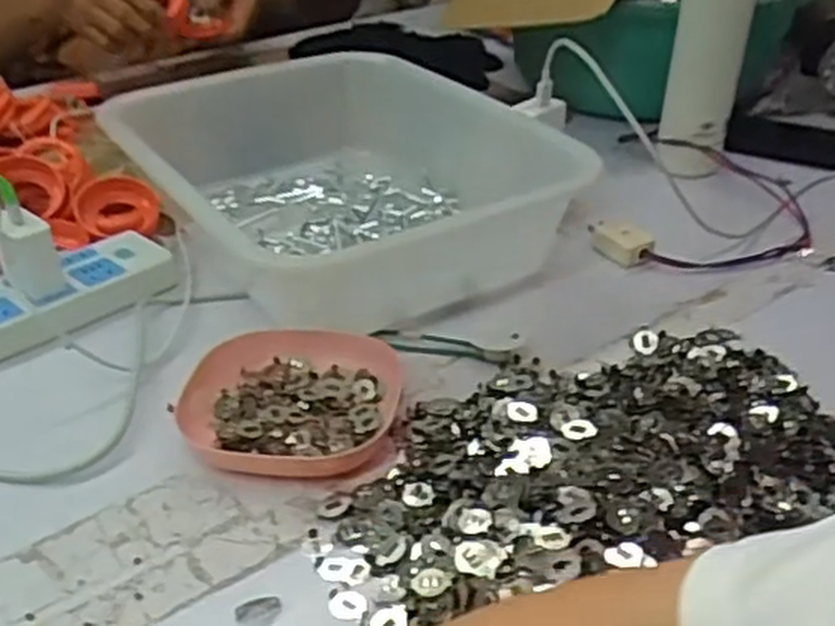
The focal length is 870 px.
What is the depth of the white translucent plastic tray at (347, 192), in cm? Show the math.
Endpoints: (97, 114), (599, 171)
True size ≈ 41.6 cm
Apparent size = √((599 − 97)² + (171 − 114)²) = 505 px
Depth = focal length × true size ÷ apparent size = 870 × 41.6 ÷ 505 = 71.7 cm
